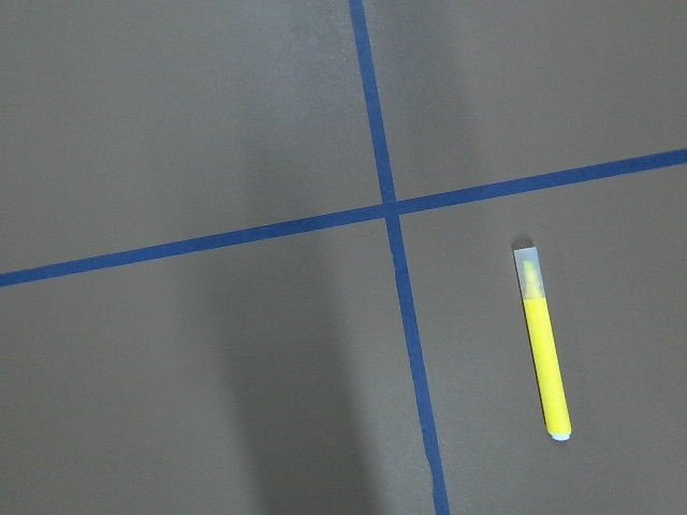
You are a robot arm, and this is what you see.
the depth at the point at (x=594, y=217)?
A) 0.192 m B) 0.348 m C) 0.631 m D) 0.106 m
B
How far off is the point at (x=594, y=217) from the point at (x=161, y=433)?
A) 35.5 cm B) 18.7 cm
A
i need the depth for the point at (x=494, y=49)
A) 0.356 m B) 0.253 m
A
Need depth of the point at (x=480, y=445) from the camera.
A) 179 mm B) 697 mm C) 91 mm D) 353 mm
D
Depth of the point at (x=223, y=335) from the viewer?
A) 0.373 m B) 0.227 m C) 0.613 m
A
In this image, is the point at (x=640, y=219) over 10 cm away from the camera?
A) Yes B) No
A
